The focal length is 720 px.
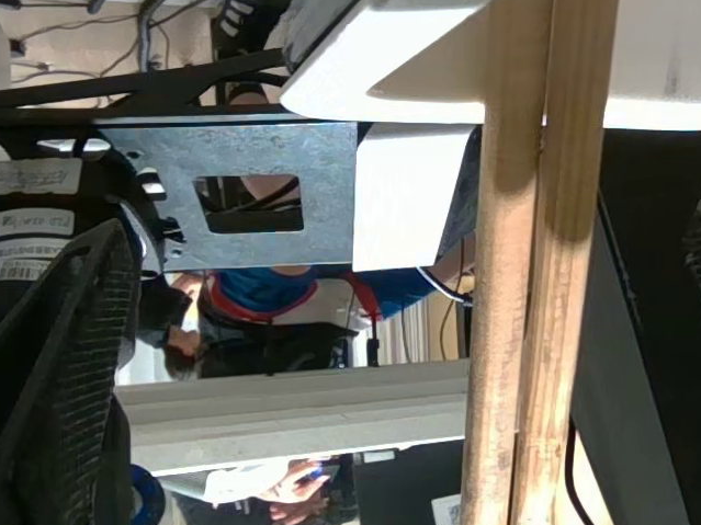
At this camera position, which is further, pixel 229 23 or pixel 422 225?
pixel 229 23

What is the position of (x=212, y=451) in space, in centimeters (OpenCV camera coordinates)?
(-18.3, 24.8, 91.8)

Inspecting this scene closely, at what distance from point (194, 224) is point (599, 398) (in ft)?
0.76

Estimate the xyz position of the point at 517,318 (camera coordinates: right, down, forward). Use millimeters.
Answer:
(24, 8, 101)

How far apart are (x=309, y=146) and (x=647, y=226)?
154mm

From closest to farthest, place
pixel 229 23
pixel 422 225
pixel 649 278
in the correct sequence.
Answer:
1. pixel 649 278
2. pixel 422 225
3. pixel 229 23

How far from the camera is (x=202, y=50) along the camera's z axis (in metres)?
1.46

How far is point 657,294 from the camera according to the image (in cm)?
28.7

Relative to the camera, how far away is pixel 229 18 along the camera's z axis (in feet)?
4.55

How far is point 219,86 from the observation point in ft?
1.08

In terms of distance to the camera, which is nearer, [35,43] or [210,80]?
[210,80]

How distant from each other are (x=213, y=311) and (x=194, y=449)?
0.67 metres

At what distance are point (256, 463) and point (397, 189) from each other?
25.81 inches

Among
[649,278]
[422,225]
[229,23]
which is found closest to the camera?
[649,278]

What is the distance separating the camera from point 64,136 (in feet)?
1.07

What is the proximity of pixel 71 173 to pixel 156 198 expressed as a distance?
0.156 feet

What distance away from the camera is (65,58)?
1.48 meters

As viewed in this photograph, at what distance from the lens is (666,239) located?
0.979ft

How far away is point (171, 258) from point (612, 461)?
10.75 inches

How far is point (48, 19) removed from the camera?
145.8cm

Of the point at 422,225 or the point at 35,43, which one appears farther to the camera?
the point at 35,43

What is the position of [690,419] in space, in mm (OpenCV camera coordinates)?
(127, 59, 263)

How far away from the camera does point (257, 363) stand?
161.9 cm
